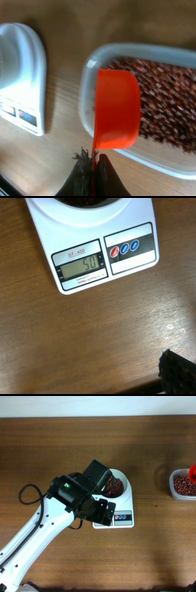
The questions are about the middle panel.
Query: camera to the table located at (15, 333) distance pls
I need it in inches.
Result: Its depth is about 10.6 in.
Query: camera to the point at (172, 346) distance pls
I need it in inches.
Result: Its depth is about 13.0 in.
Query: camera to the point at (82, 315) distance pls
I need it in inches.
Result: Its depth is about 11.1 in.
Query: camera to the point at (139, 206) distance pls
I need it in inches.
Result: Its depth is about 9.2 in.
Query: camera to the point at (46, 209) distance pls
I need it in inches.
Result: Its depth is about 7.9 in.
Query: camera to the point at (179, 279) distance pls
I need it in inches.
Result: Its depth is about 11.7 in.
